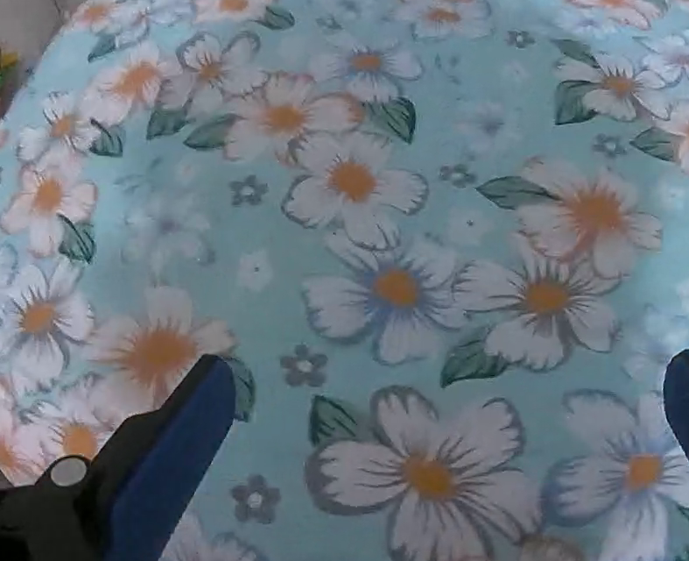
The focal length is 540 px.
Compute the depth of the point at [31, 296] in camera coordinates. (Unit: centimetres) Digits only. 23.5
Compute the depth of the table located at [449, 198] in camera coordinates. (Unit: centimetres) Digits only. 24.1
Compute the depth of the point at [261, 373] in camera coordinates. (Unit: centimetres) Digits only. 20.6
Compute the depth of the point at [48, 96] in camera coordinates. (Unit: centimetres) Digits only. 30.7
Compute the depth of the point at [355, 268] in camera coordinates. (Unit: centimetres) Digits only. 22.8
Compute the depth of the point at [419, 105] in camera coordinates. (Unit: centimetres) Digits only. 27.2
